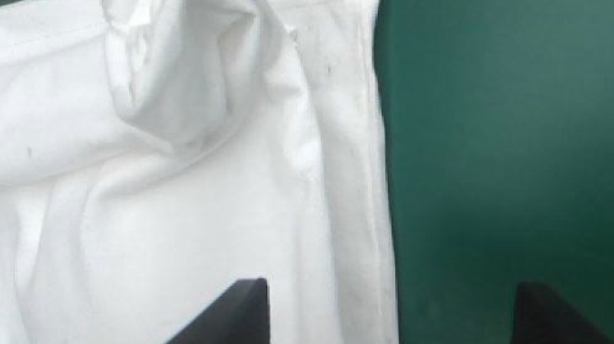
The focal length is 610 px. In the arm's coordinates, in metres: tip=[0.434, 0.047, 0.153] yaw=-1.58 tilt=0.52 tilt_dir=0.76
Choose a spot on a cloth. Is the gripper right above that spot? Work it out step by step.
Cloth: at (262, 145)
Where the gripper would land: (476, 269)
Gap right in the image ≈ -0.074 m
Gap up in the image ≈ 0.038 m
Image right, in the arm's axes = (cos(yaw), sin(yaw)) = (cos(-1.58), sin(-1.58)) = (-0.009, -1.000)
Image up, in the arm's axes = (-sin(yaw), cos(yaw)) = (1.000, -0.009)
Move = gap right · image right + gap up · image up = -0.074 · (-0.009, -1.000) + 0.038 · (1.000, -0.009) = (0.039, 0.074) m
New position = tip + move = (0.434, 0.047) + (0.039, 0.074) = (0.473, 0.121) m
Distance to move = √(0.039² + 0.074²) = 0.084 m
Lined up (within 0.02 m)? 0.084 ≥ 0.02, so no
